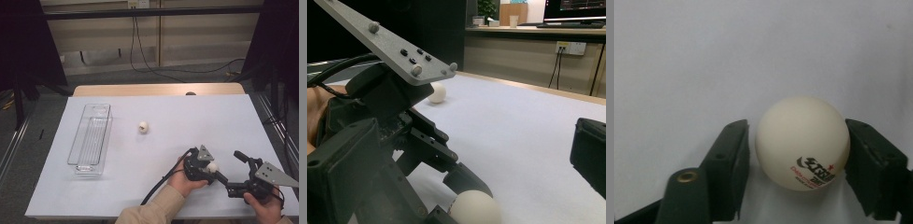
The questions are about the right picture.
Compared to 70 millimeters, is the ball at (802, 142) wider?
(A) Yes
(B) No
B
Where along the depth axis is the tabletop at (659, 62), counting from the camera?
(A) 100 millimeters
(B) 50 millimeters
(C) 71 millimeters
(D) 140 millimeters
D
